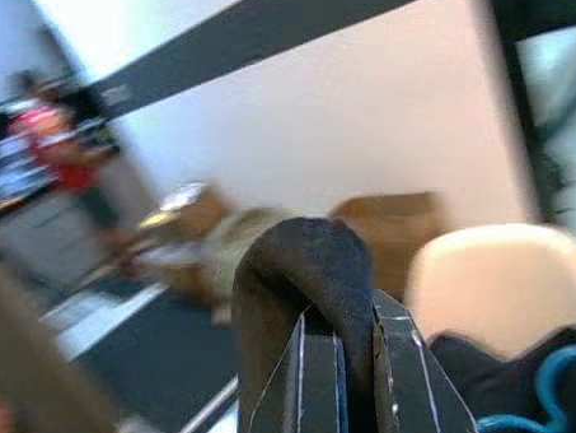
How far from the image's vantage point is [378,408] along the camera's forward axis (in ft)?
0.240

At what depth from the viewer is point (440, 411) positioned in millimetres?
69

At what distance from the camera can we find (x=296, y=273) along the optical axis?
0.097m

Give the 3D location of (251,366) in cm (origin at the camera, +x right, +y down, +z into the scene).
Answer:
(-0.8, 3.1, 10.5)

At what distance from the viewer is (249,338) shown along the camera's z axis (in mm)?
108

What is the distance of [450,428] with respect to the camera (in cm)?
6.7

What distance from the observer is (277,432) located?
0.070 metres

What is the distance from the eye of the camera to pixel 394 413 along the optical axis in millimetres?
68

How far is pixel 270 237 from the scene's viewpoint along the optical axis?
111 mm

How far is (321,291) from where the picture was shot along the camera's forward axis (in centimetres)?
9.2
